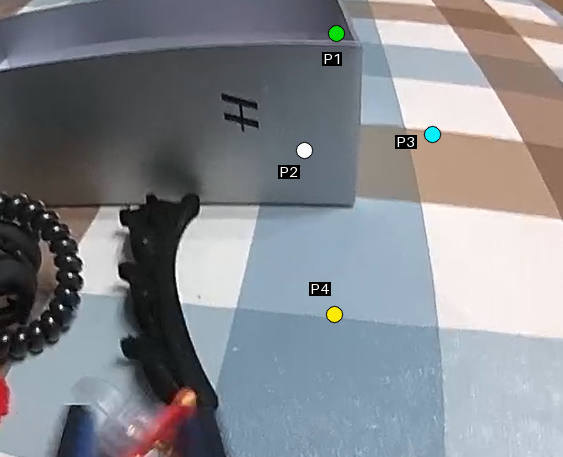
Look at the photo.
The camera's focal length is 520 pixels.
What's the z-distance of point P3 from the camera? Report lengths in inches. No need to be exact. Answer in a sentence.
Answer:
I'd estimate 10 inches.
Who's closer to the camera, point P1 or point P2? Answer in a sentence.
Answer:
Point P2 is nearer.
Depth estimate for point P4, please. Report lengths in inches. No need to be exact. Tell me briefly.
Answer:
Roughly 6 inches from the viewpoint.
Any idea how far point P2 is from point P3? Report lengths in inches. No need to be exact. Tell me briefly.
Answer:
About 4 inches apart.
